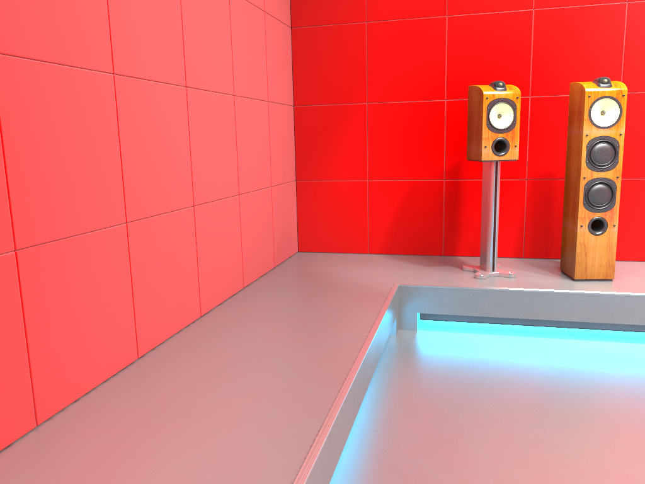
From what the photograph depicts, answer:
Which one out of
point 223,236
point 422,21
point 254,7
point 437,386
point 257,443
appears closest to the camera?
point 257,443

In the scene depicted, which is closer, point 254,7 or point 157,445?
point 157,445

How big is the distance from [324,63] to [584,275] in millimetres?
2047

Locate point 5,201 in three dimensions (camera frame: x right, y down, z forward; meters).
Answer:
(-0.81, -0.10, 1.43)

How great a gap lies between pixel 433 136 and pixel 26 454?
9.40 ft

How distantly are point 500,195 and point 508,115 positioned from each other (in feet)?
2.33

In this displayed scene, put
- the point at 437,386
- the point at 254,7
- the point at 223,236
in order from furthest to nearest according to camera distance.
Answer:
1. the point at 254,7
2. the point at 223,236
3. the point at 437,386

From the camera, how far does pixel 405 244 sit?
373 centimetres

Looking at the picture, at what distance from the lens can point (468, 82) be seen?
3455mm

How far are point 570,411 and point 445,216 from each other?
1.75 m

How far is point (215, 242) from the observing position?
2630 mm

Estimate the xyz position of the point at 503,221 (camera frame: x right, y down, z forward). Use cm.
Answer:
(115, -13, 355)

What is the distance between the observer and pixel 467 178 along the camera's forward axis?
11.7 feet

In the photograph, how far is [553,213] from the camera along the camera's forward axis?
347 centimetres

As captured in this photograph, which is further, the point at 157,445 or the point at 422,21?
the point at 422,21

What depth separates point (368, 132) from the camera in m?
3.66

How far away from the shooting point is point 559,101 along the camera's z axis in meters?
3.34

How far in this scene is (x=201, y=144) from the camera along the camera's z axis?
8.12 ft

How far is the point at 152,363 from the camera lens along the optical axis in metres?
1.99

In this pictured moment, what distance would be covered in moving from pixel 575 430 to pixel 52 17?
2.13 metres

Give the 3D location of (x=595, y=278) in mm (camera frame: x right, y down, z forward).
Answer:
(1445, 195, 2957)

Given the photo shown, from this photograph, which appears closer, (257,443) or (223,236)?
(257,443)

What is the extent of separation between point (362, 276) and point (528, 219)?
46.0 inches
